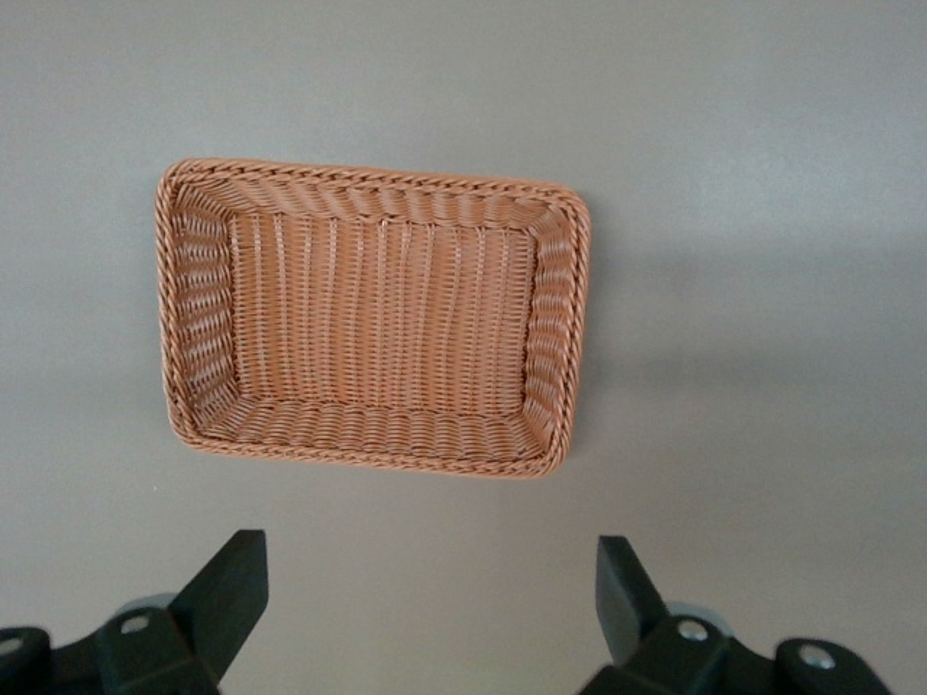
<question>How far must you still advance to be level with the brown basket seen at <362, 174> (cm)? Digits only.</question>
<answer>28.6</answer>
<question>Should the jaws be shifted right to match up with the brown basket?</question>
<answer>no</answer>
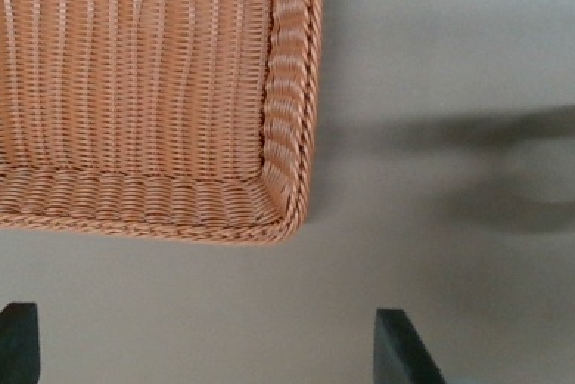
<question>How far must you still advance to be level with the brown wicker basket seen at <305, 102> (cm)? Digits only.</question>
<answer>29.5</answer>
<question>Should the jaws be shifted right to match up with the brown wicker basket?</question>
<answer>yes</answer>
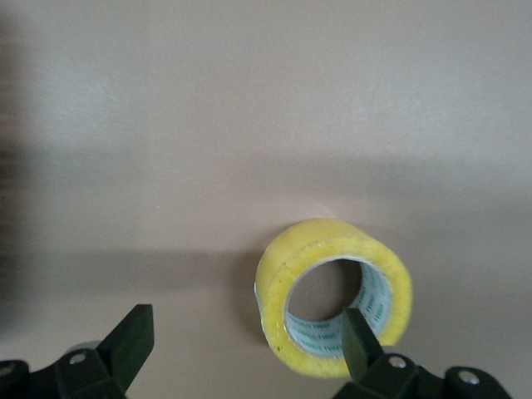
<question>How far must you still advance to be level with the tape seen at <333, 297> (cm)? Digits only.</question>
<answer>10.6</answer>
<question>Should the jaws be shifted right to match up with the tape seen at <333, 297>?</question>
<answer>yes</answer>
